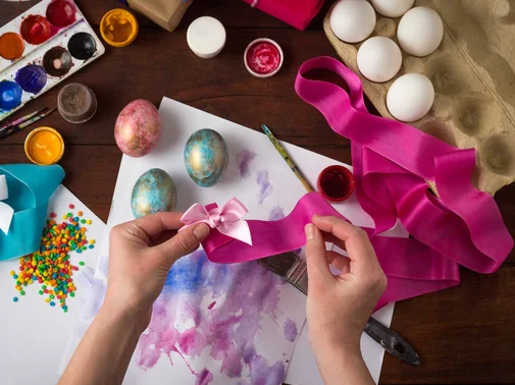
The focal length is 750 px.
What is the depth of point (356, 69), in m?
0.73
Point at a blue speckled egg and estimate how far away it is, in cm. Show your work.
Pixel: (205, 157)
Edges: (205, 185), (206, 128)
Span in pixels = √((206 - 205)² + (185 - 128)²) = 57 px
Real span ≈ 5.4 cm
Distance = focal length · real span / span in pixels = 750 · 5.4 / 57 = 71.1 cm
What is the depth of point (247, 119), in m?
0.75
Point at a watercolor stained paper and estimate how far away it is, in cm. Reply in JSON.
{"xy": [208, 296], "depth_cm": 73.8}
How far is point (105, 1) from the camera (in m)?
0.75
